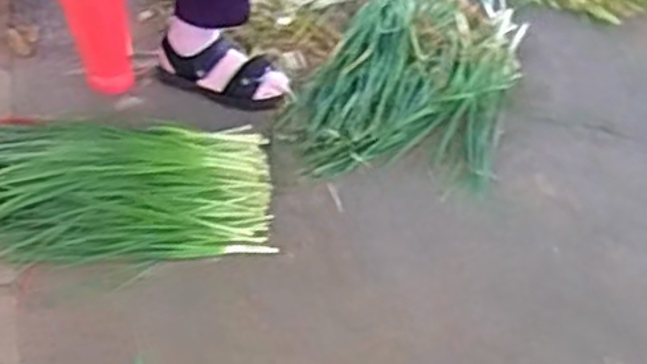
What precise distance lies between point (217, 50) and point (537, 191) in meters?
0.535

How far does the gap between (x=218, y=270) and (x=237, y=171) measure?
0.146 metres

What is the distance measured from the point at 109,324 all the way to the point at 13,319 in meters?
0.131

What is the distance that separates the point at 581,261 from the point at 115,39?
0.785 meters

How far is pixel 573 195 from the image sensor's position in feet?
4.176

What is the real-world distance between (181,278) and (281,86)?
404mm

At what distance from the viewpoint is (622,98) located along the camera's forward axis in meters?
1.437

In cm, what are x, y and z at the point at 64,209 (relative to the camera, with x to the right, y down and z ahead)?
(-37.0, 3.9, 109.9)

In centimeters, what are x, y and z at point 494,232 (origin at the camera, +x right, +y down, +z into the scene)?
(23.3, 7.3, 119.8)

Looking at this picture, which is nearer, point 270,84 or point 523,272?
point 523,272

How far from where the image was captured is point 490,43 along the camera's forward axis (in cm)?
149.3

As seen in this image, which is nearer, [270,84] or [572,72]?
[270,84]

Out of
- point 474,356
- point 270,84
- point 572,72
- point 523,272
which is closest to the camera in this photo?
point 474,356

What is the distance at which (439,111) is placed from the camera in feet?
4.409

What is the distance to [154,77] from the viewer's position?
134.7 centimetres

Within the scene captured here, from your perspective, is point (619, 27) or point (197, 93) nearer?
point (197, 93)

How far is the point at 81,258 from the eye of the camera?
3.529 ft

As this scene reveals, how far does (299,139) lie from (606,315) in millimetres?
492

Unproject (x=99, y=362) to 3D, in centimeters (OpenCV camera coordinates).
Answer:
(-27.8, 22.5, 95.9)

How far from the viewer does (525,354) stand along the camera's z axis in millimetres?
1059

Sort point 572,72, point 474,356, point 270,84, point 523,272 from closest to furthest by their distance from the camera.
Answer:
point 474,356 → point 523,272 → point 270,84 → point 572,72

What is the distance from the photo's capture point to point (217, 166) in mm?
1138

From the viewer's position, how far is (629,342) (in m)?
1.110
